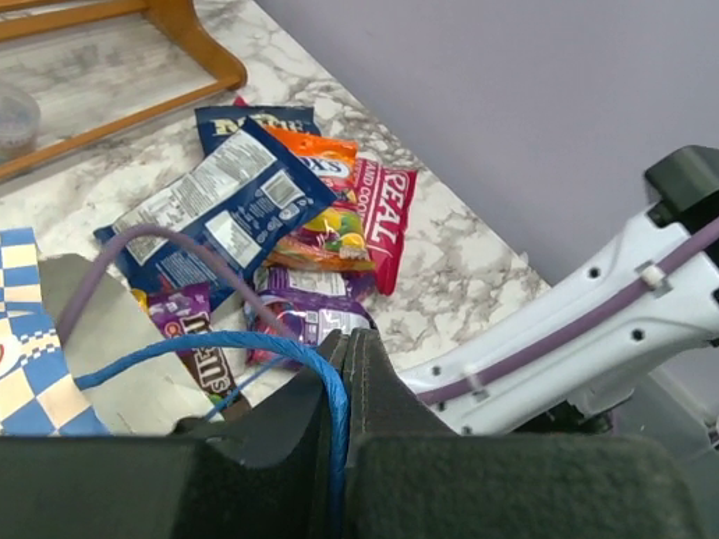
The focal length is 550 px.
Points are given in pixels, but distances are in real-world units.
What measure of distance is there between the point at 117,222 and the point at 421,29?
51.6 cm

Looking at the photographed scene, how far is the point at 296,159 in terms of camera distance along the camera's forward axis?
538mm

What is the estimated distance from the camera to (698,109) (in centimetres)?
62.6

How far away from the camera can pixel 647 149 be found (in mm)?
677

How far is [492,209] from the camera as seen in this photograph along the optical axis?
2.773 feet

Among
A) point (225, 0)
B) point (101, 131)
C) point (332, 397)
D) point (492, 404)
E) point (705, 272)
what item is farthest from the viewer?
point (225, 0)

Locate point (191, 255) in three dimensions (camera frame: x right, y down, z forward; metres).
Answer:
(-0.154, -0.013, 0.506)

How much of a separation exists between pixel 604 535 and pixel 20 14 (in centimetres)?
79.0

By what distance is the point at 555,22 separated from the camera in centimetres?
68.0

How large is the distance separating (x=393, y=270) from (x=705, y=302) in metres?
0.412

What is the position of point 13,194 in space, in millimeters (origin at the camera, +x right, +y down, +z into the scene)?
(-322, -70, 515)

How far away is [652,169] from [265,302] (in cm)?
37.0

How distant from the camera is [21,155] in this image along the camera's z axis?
52.0cm

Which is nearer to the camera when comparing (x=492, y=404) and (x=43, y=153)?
(x=492, y=404)

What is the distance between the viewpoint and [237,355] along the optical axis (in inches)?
20.26

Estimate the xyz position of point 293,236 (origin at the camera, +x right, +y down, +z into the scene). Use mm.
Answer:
(-65, -33, 547)

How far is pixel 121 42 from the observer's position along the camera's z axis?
700mm

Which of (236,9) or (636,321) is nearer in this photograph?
(636,321)

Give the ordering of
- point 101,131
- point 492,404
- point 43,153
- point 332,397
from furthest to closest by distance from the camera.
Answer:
point 101,131 → point 43,153 → point 492,404 → point 332,397

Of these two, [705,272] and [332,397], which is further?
[705,272]

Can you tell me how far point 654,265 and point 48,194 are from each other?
526mm

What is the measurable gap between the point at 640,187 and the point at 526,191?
157mm

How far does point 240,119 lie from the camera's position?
64.6cm
